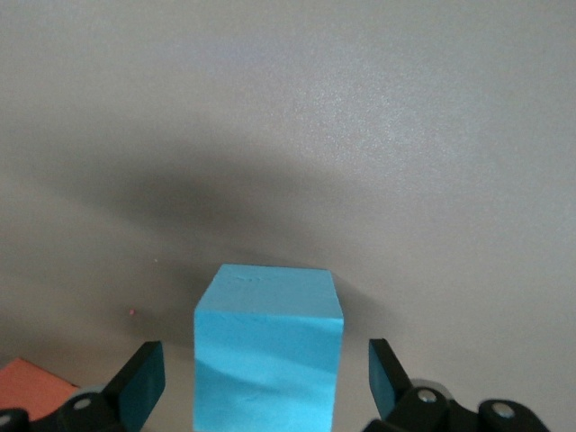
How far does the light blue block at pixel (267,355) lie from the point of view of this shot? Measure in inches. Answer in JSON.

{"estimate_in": 5.5}

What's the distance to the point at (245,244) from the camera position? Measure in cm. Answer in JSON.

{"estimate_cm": 19.0}

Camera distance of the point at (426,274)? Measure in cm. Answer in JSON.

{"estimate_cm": 19.3}

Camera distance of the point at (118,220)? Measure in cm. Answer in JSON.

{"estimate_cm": 18.8}

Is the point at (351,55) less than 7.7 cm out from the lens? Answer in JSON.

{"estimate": false}

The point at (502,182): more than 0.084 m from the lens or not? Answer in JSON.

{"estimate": true}

